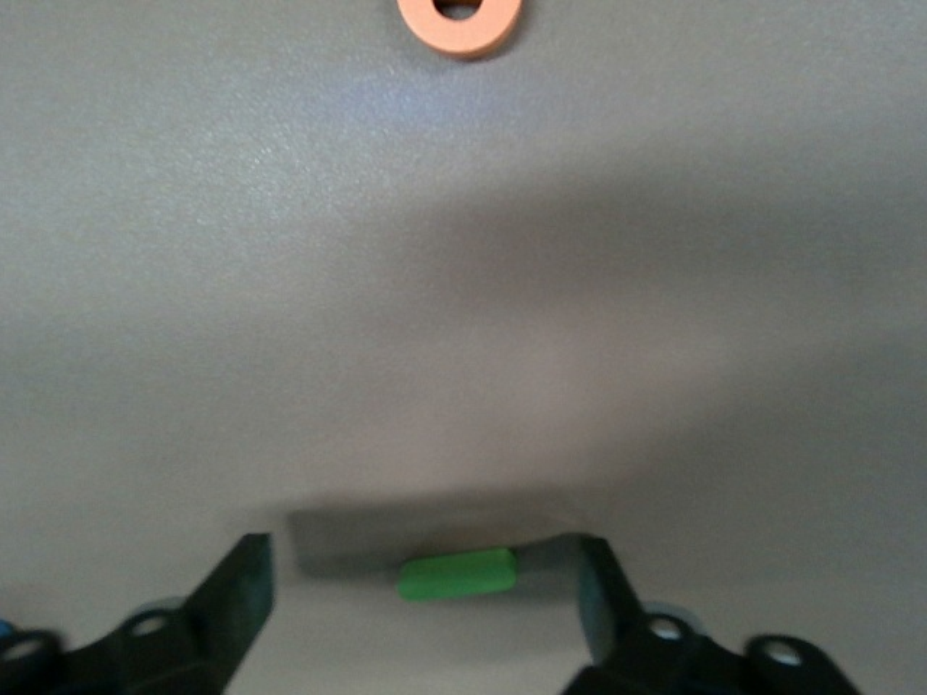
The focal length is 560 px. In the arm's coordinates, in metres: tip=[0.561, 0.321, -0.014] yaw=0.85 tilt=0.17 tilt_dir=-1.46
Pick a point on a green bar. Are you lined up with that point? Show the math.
Green bar: pixel (458, 575)
Where the gripper would land: (430, 553)
Error right in the image ≈ 0.010 m
Error up in the image ≈ 0.005 m, ignoring height (the point only appears below the landing spot because of the viewpoint)
Image right, in the arm's axes = (cos(yaw), sin(yaw)) = (cos(0.85), sin(0.85)) = (0.660, 0.751)
Image up, in the arm's axes = (-sin(yaw), cos(yaw)) = (-0.751, 0.660)
Move = error right × image right + error up × image up = 0.010 × (0.660, 0.751) + 0.005 × (-0.751, 0.660) = (0.003, 0.011) m
Target = tip + move = (0.561, 0.321) + (0.003, 0.011) = (0.564, 0.332) m
Length of the move = √(0.003² + 0.011²) = 0.011 m
Lined up (within 0.02 m)? 0.011 < 0.02, so yes
